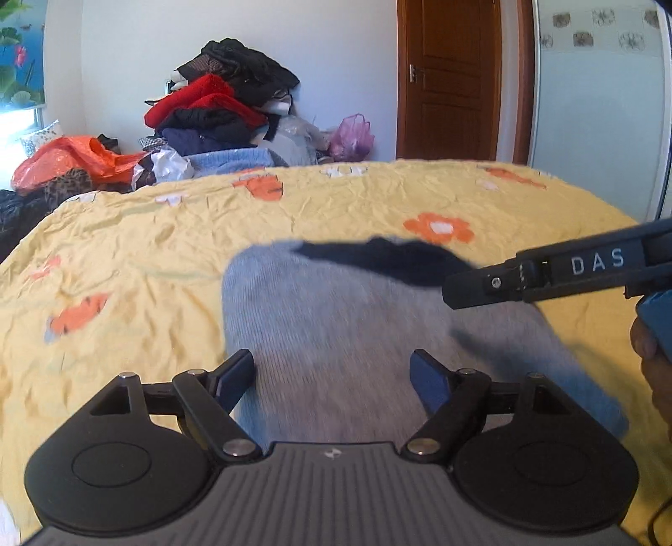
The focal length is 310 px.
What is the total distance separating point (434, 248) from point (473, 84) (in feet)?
8.207

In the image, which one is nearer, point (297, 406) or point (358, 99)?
point (297, 406)

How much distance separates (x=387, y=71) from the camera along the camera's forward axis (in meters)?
1.926

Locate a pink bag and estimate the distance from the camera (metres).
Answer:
(353, 137), 1.907 metres

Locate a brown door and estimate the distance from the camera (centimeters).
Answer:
(453,80), 193.8 centimeters

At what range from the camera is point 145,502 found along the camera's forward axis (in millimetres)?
38

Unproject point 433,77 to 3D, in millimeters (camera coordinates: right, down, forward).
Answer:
(764, -1527, 1925)

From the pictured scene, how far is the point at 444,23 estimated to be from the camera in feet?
5.509

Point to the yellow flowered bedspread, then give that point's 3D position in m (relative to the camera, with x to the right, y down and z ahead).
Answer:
[126, 261], at (-0.244, -0.022, 0.316)

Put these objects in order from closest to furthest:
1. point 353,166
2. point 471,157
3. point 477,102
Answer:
point 353,166 < point 477,102 < point 471,157

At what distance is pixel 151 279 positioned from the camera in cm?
28.7

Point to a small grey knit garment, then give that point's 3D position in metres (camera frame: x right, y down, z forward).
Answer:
(336,328), at (0.002, 0.027, 0.173)

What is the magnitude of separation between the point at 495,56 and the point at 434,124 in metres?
0.875

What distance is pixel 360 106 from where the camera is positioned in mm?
2058

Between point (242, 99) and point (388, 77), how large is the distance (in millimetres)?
1127

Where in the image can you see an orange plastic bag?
[71,162]

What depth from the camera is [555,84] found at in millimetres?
882

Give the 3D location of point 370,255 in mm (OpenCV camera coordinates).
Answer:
(31, -19, 257)

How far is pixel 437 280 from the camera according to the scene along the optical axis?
0.220 metres

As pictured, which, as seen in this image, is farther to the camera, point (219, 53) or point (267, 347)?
point (219, 53)

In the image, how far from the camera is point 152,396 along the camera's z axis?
0.082 meters

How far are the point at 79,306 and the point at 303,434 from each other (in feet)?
0.890
